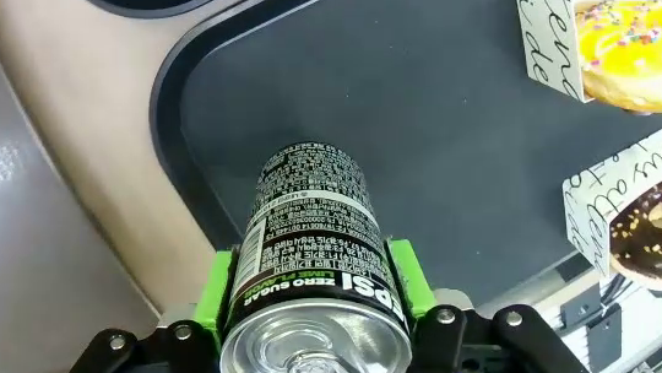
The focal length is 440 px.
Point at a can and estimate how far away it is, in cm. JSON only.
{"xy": [318, 335], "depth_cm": 9.7}
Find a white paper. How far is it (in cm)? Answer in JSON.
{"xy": [608, 187], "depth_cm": 23.8}
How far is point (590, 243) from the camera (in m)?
0.245
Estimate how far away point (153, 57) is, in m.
0.216
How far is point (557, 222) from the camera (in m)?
0.277
